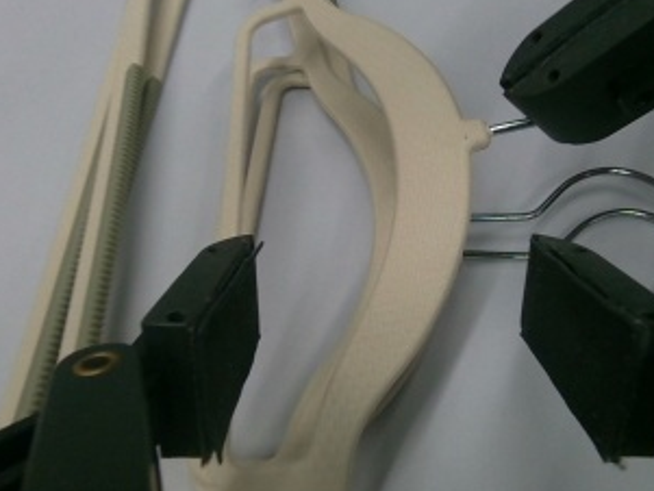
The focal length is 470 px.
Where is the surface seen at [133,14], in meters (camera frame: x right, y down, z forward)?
(-0.089, -0.107, 0.219)

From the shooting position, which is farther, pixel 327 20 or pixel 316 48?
pixel 316 48

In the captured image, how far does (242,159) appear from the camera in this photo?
17.6 centimetres

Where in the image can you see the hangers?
(416, 198)

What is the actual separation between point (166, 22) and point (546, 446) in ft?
0.724

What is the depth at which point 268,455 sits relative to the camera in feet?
0.437

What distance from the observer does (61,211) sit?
17.8cm

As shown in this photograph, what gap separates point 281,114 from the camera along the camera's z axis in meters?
0.184

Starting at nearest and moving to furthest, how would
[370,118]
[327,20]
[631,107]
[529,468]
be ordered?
[631,107]
[529,468]
[327,20]
[370,118]

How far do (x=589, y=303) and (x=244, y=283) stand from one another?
0.061 m

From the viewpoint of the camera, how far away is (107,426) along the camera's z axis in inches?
2.16

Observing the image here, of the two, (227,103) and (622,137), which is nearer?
(622,137)

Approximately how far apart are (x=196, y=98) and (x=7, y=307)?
0.337 ft

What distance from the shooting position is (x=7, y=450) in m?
0.062

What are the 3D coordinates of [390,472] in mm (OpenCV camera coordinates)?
(17, 61, 127)

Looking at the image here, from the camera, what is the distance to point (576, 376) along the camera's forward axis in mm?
82

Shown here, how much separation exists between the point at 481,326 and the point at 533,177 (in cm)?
5.7

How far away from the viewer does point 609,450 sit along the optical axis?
7.3 cm
